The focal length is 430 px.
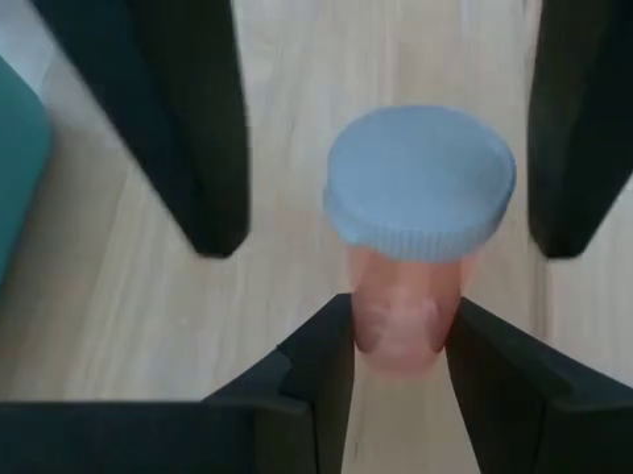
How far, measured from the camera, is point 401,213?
5.5 cm

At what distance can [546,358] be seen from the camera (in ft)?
0.217

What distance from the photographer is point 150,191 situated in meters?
0.157

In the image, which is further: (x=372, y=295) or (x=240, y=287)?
(x=240, y=287)

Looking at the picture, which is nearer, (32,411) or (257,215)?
(32,411)

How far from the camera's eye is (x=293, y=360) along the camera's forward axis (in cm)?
7.1

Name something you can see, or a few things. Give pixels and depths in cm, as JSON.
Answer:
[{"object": "pink medicine bottle", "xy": [397, 310], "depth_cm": 7.7}]

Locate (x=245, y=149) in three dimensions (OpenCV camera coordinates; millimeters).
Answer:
(-10, -13, 65)

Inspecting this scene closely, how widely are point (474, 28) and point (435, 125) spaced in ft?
0.391

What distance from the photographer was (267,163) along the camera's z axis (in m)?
0.152

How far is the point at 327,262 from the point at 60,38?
100mm

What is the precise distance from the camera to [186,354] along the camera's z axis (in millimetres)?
136

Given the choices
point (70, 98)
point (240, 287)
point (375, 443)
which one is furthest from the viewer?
point (70, 98)

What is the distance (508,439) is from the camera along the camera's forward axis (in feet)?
0.218

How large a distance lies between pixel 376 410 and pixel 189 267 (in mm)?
75

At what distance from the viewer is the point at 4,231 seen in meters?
0.145

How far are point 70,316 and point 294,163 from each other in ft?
0.291

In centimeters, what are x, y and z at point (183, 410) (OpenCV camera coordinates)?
(-1.1, 1.4, 3.6)
